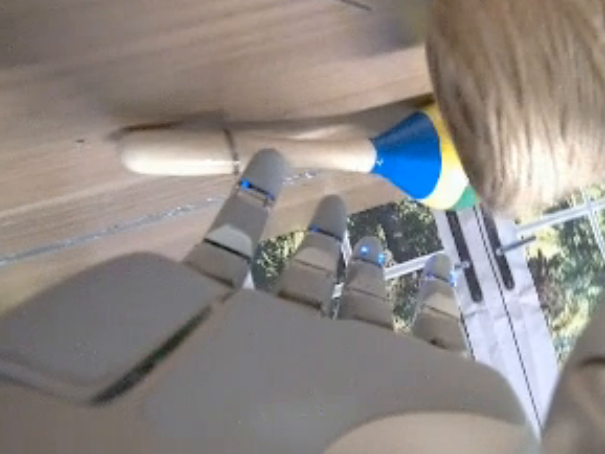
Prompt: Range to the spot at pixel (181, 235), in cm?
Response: approximately 42.2 centimeters

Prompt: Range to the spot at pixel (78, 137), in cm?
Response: approximately 19.5 centimeters

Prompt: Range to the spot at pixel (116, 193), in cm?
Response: approximately 27.0 centimeters

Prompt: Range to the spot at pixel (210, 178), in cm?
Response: approximately 28.9 centimeters

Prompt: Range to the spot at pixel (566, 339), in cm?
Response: approximately 53.2 centimeters

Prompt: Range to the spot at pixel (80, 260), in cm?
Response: approximately 41.6 centimeters

